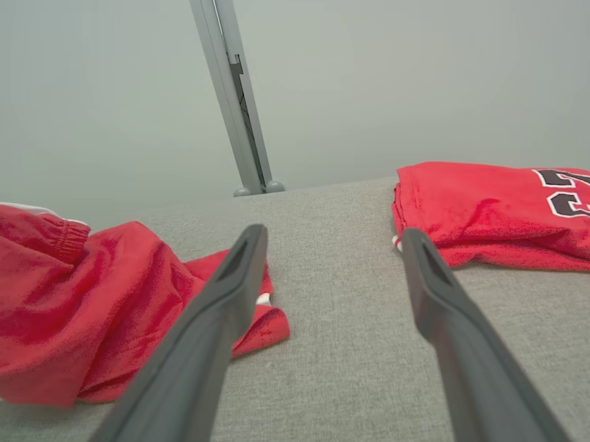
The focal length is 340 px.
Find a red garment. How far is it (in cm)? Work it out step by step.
Position in the image: (60, 302)
Opposite edges: (47, 404), (71, 221)
Apparent size = sqrt((71 - 47)**2 + (404 - 221)**2) = 185 px
Actual size ~ 10.8 cm
Depth = focal length * actual size / apparent size = 340 * 10.8 / 185 = 19.8 cm
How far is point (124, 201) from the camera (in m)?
0.717
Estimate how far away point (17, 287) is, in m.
0.176
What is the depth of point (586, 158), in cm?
70.6
